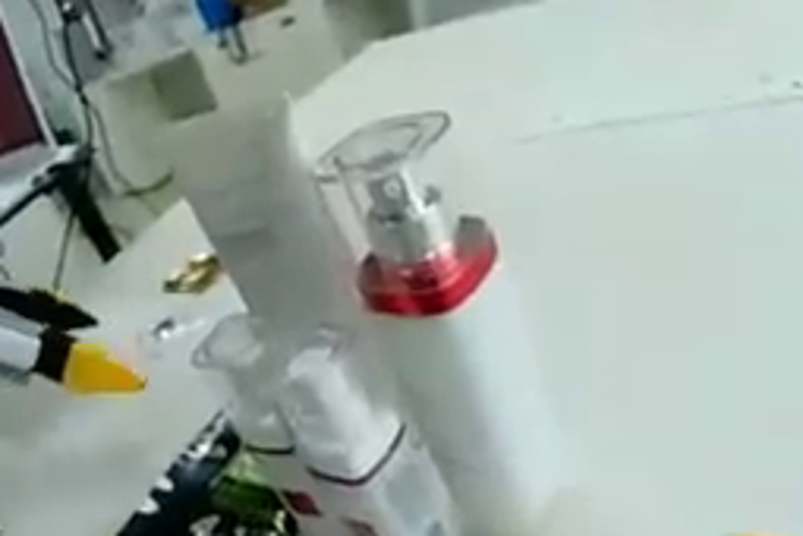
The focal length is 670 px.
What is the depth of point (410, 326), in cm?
19.5
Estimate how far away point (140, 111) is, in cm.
342.3
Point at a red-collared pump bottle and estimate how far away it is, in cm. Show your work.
Pixel: (445, 323)
Opposite edges: (378, 354), (518, 307)
Size in the image = sqrt((518 - 378)^2 + (354 - 307)^2) = 148 px
Physical size ≈ 4.6 cm
Depth = focal length * physical size / size in the image = 670 * 4.6 / 148 = 20.8 cm
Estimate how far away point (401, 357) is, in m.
0.204
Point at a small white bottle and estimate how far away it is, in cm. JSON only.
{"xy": [382, 496], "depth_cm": 20.1}
